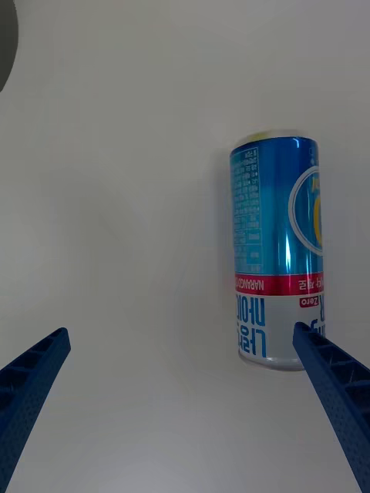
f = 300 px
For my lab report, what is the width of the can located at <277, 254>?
about 5.0 centimeters
